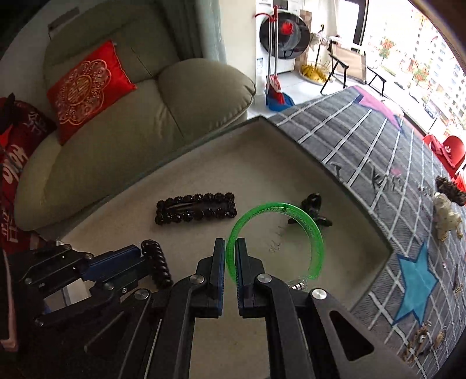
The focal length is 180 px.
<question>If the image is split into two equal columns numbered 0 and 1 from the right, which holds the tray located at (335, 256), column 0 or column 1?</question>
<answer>column 0</answer>
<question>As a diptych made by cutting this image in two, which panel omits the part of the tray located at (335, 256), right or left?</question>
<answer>left</answer>
